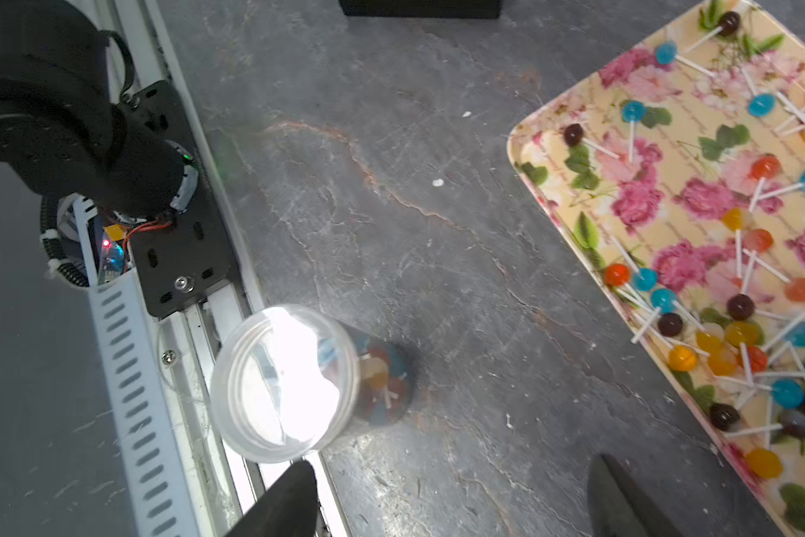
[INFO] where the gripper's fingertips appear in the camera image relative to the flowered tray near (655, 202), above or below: below
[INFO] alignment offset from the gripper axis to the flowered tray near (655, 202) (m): 0.14 right, 0.01 up
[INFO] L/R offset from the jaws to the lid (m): 0.07 left
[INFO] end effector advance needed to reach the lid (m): 0.05
